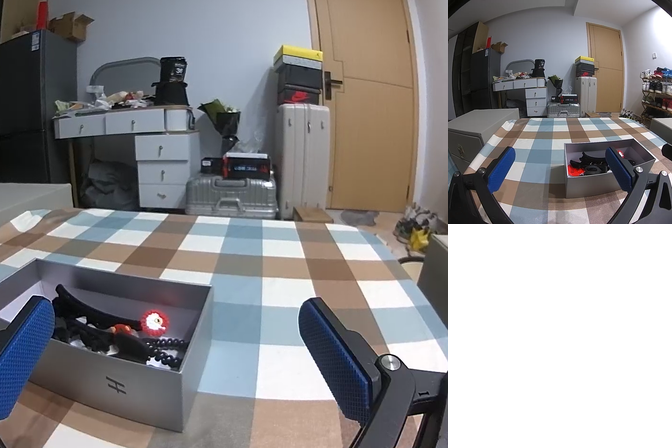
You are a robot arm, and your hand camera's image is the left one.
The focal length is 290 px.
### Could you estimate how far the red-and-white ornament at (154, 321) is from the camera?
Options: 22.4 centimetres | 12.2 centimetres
22.4 centimetres

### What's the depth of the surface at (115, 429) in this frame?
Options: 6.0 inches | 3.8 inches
6.0 inches

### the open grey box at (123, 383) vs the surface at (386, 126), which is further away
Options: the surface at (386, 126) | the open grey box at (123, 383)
the surface at (386, 126)

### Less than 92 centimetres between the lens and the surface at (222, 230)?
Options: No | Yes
Yes

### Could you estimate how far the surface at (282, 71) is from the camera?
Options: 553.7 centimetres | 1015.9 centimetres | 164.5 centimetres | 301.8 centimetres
164.5 centimetres

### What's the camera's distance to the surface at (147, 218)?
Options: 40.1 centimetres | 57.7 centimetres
57.7 centimetres

